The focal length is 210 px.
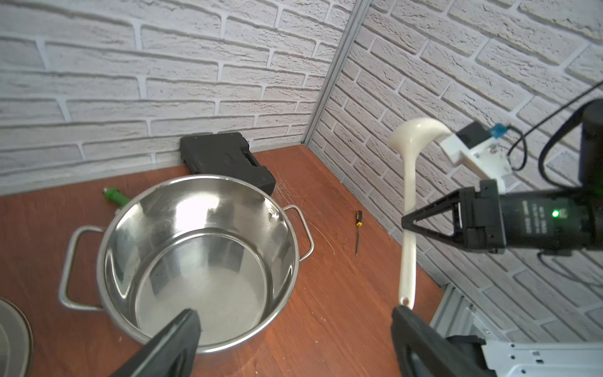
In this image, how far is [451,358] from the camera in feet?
0.210

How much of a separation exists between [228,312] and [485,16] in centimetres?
78.1

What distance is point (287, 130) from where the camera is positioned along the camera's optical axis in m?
0.810

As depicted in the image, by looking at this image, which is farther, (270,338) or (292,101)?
(292,101)

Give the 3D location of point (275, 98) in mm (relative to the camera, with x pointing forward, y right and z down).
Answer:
(683, -71, -287)

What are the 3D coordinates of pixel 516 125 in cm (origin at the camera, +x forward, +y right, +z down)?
(45.8, 47.6, -13.9)

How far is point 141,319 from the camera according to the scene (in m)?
0.344

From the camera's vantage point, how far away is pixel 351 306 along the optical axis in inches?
19.74

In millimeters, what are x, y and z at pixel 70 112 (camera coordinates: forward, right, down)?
(412, -442, -150)

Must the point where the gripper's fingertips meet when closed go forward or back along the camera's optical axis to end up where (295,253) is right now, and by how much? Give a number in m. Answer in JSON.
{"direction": "forward", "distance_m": 0.241}

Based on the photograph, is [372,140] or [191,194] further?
[372,140]

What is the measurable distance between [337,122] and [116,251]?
27.76 inches

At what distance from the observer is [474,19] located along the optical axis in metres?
0.468

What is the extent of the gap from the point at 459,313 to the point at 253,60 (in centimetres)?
88.4

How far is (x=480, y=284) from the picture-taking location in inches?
24.33

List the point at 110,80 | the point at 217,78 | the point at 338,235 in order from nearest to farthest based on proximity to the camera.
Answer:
the point at 110,80
the point at 217,78
the point at 338,235

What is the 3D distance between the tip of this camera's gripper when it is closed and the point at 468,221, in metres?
0.275

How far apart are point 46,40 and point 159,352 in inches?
20.71

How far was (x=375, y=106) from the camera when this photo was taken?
67.0 cm

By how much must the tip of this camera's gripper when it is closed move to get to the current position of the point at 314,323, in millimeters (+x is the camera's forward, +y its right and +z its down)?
(353, 36, 206)

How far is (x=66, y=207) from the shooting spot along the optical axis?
0.419 m

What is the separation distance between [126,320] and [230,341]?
0.109 metres

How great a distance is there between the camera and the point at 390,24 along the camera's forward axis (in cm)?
58.9

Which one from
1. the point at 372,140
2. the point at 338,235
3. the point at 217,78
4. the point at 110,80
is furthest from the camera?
the point at 372,140

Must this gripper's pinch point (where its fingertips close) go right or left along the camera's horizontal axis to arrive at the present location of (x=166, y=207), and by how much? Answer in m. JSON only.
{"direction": "left", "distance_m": 0.225}

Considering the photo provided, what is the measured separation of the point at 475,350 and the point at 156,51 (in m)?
0.836
